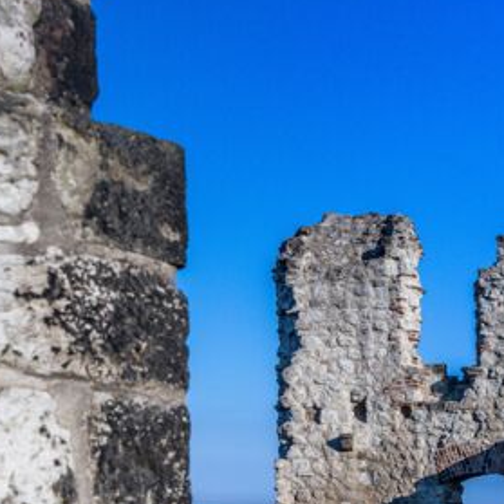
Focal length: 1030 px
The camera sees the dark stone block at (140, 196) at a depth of 208 cm.
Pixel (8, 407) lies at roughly 190 cm from the camera.
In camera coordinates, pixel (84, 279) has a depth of 197 cm.
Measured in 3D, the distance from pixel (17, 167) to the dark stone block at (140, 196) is 26 cm.
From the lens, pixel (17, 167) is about 194 cm away.
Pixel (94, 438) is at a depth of 198 cm.
